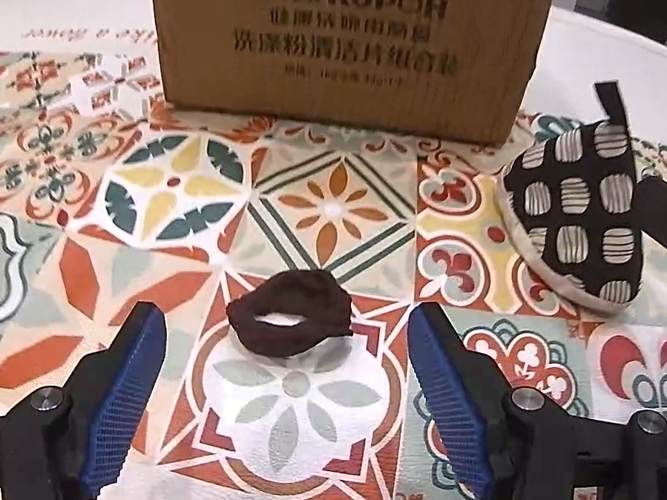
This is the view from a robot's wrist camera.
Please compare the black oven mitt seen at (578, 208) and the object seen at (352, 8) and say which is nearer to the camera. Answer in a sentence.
Pretty sure it's the black oven mitt.
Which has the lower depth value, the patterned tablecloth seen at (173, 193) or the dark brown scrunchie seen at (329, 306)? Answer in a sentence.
The dark brown scrunchie is closer.
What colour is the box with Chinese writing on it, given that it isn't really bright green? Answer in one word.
Brown
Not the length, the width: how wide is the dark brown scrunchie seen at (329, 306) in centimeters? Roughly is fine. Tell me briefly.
About 5 centimetres.
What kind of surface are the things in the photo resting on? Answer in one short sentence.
They are on a surface covered with a colourful, tile-patterned cloth.
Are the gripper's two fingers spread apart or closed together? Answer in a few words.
Spread apart
